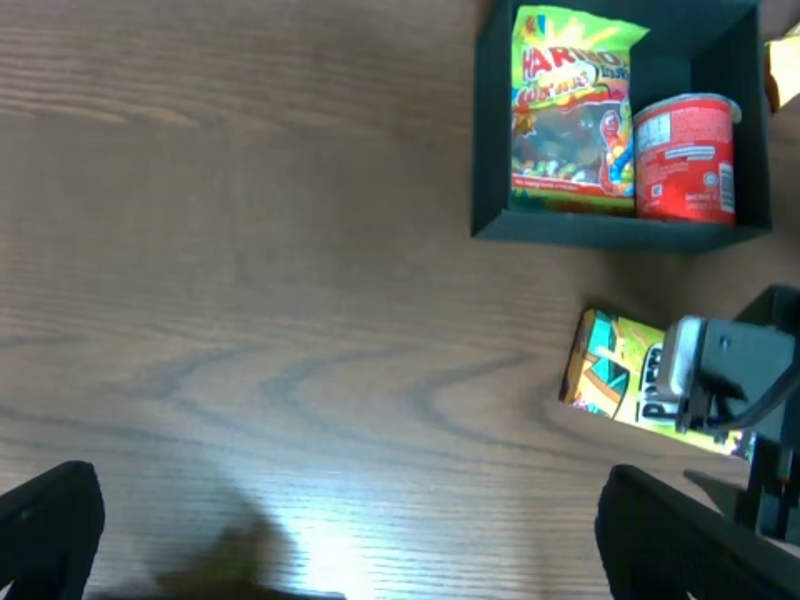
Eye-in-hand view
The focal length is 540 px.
How far forward of the tool tip is the red can seen at x=684, y=127, along the tool axis? Report lengths in millimetres.
=> 346mm
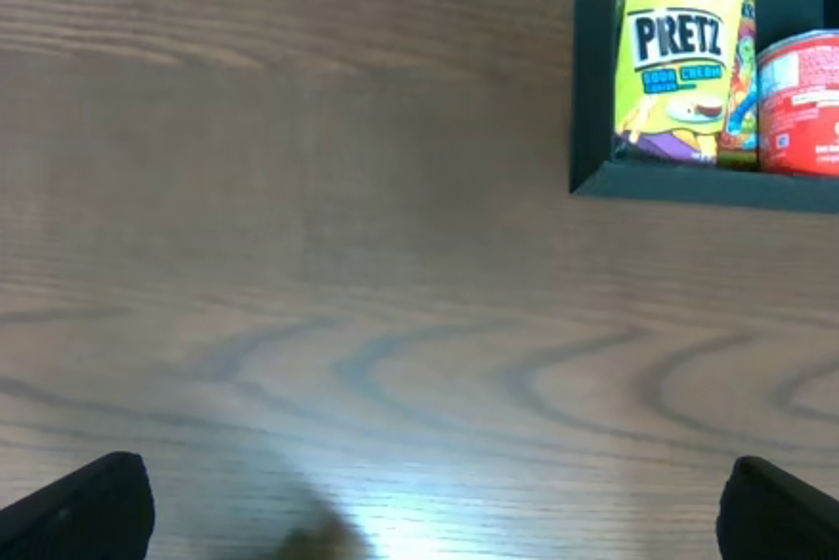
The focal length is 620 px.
How far forward of the tool tip is the can seen at x=815, y=67, along the tool axis? Report lengths in millimetres.
=> 351mm
